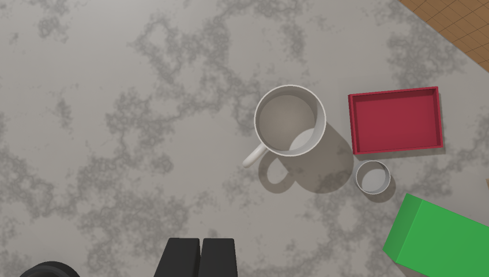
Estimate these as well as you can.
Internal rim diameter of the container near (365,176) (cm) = 3.9
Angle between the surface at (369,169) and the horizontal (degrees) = 0
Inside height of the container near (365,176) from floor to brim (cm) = 1.6
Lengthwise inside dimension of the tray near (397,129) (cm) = 9.9
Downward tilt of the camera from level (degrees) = 86
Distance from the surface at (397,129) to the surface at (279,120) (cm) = 14.4
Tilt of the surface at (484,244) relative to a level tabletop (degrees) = 0
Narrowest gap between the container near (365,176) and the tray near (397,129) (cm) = 0.8
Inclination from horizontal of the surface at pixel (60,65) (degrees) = 0
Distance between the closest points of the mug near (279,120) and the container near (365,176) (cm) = 6.4
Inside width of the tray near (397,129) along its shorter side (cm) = 6.9
